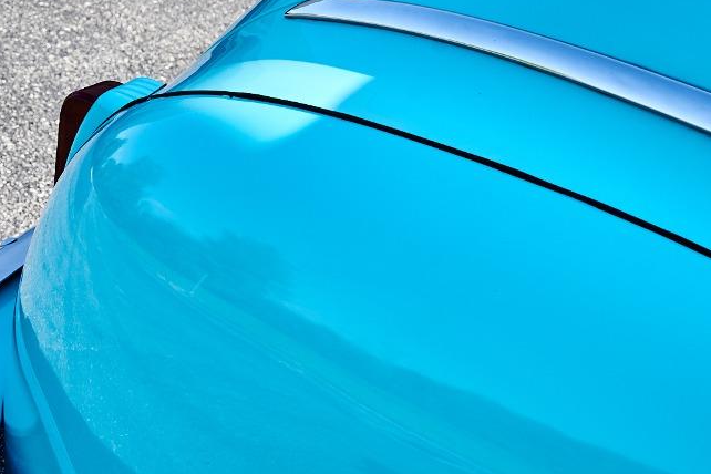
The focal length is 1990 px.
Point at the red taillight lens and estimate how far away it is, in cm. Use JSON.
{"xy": [75, 117], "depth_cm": 230.0}
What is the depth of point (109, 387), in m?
1.88
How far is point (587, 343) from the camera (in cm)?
165.7
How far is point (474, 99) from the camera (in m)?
1.84
